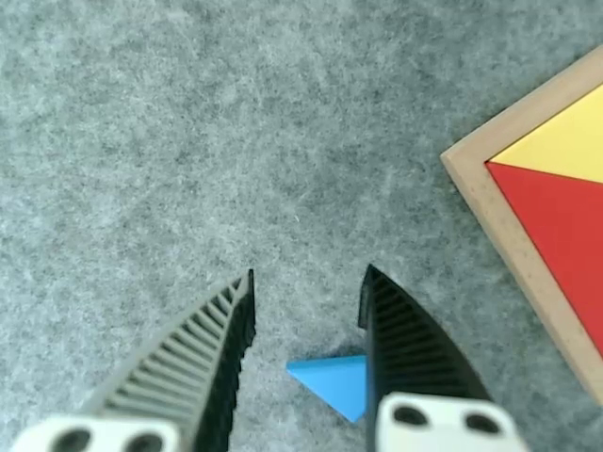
The scene depth at the blue triangle at (x=334, y=381) is 16.3 cm.
The distance separating the surface at (x=11, y=407) and the blue triangle at (x=334, y=381) is roughly 13.0 cm.
The camera sees the surface at (x=4, y=58) at a depth of 15.2 cm.
Looking through the camera, the surface at (x=522, y=351) is about 17.3 cm away.
The scene depth at the surface at (x=587, y=136) is 15.1 cm.
From where the picture was taken, the surface at (x=253, y=415) is about 17.3 cm away.
The real-world distance between the surface at (x=472, y=283) and the surface at (x=4, y=58) is approximately 19.3 cm.
